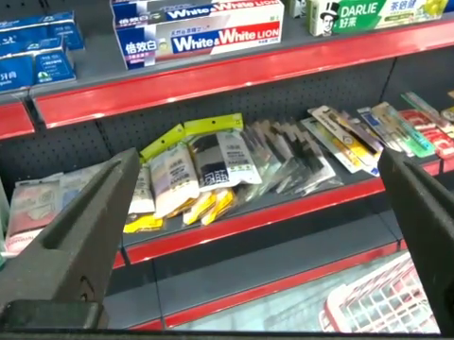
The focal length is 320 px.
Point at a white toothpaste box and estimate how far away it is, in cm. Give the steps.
Position in the image: (218, 27)
Opposite edges: (120, 44), (282, 15)
Size in the image = sqrt((282 - 120)^2 + (44 - 15)^2) = 165 px
Real size: about 22.1 cm
Depth = focal length * real size / size in the image = 320 * 22.1 / 165 = 42.9 cm
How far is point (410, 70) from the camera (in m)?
0.99
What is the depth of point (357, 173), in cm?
80.9
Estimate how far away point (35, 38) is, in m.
0.44
